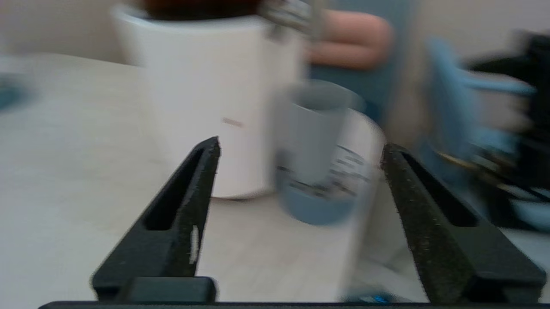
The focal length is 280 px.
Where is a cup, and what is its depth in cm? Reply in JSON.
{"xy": [321, 99], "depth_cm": 34.4}
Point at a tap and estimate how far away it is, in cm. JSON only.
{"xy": [294, 14], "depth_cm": 27.1}
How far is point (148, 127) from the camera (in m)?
0.567
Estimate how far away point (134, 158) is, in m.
0.486
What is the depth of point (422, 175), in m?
0.109
